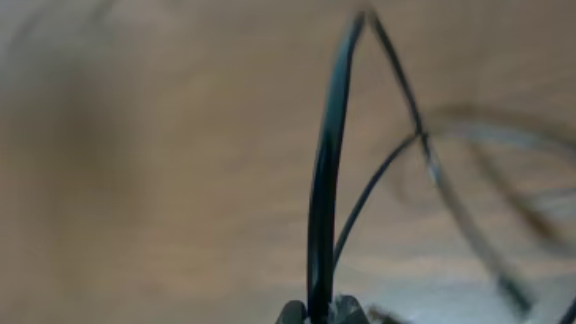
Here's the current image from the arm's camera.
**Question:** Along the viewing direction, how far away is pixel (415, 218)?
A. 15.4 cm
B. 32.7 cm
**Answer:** B

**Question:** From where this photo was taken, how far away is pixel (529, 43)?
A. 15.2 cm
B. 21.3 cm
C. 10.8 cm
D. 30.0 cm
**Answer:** D

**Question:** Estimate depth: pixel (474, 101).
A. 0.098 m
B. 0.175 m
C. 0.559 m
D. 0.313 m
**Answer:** D

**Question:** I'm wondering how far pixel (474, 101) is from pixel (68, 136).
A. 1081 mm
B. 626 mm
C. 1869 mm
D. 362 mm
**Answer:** D

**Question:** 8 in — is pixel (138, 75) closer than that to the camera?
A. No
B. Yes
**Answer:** A

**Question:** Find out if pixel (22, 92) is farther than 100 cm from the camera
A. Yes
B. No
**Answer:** B

